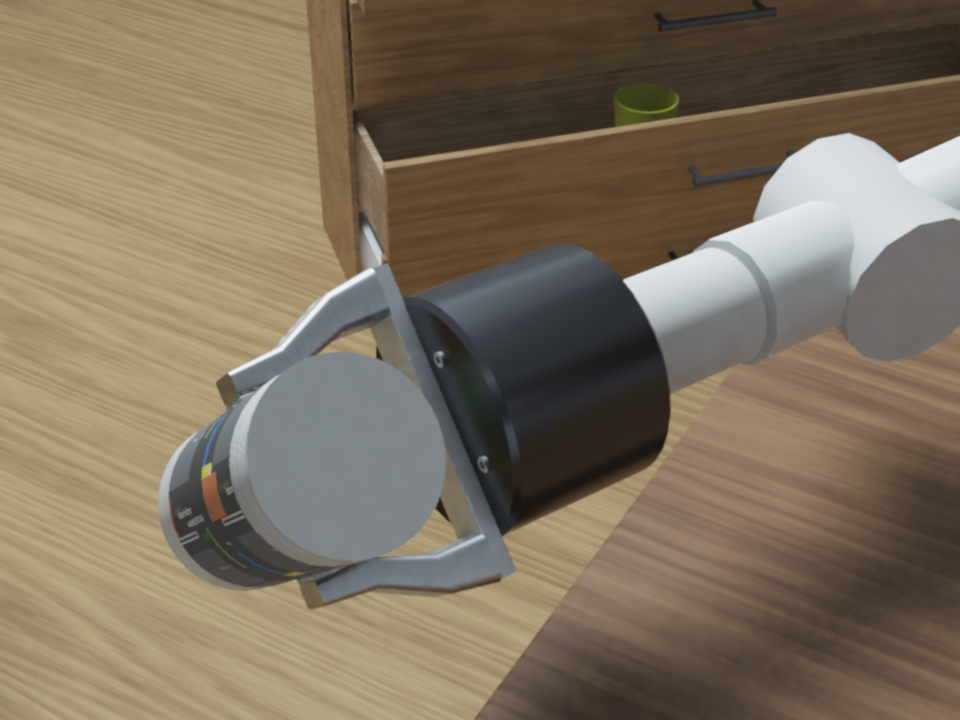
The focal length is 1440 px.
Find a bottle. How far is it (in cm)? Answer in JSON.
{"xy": [305, 475], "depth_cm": 35.2}
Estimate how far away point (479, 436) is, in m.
0.43
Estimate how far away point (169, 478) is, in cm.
42.2
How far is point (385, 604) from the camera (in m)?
1.36
